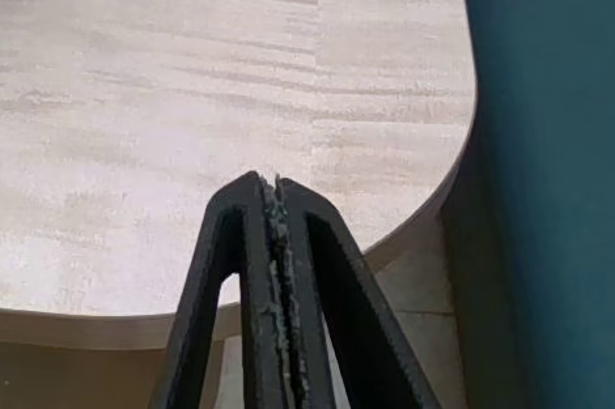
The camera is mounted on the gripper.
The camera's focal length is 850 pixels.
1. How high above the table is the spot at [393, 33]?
Approximately 0.0 inches.
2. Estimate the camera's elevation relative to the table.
Approximately 9.2 inches.
